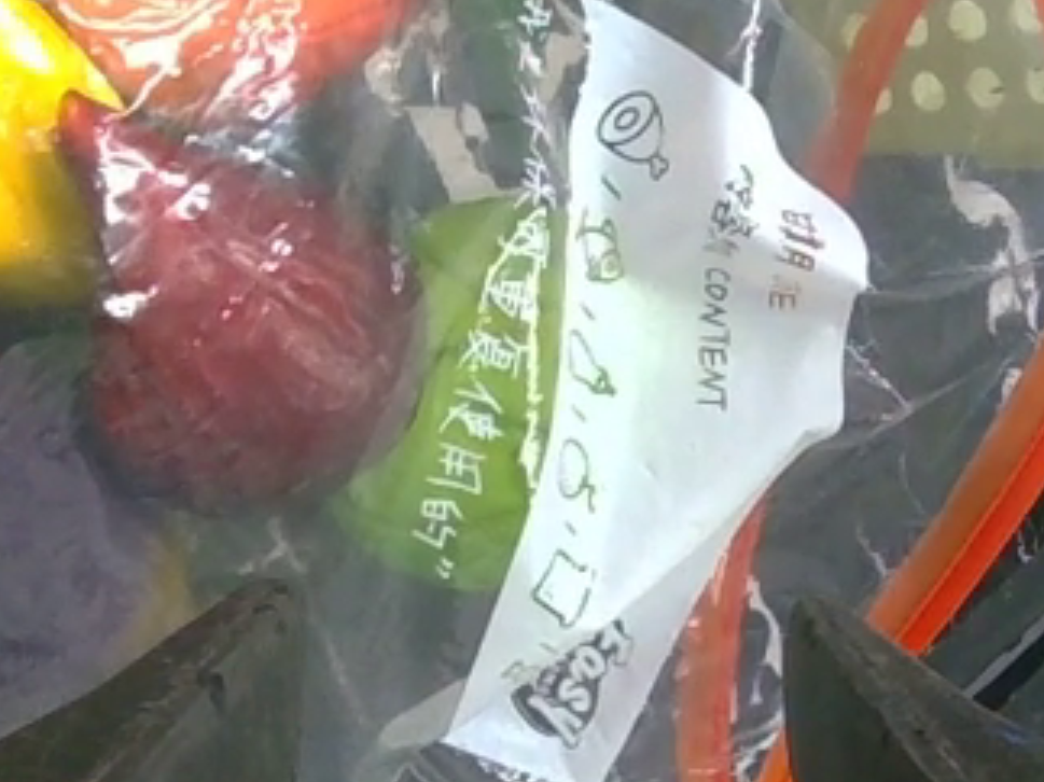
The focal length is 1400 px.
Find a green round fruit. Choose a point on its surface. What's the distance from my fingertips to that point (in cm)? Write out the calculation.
Where the fingertips would meet: at (537, 616), depth: about 14.9 cm
Green round fruit: at (437, 502), depth: about 19.9 cm
Forward = object depth - fingertip depth = 19.9 - 14.9 = 5.0 cm
Right of the fingertips: about -1.5 cm
Down from the fingertips: about -1.0 cm
Straight-line distance = sqrt(forward^2 + right^2 + down^2) = sqrt(5.0^2 + (-1.5)^2 + (-1.0)^2) = 5.3 cm
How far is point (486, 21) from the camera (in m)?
0.198
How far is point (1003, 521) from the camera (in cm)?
21.2
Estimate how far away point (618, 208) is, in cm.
20.1
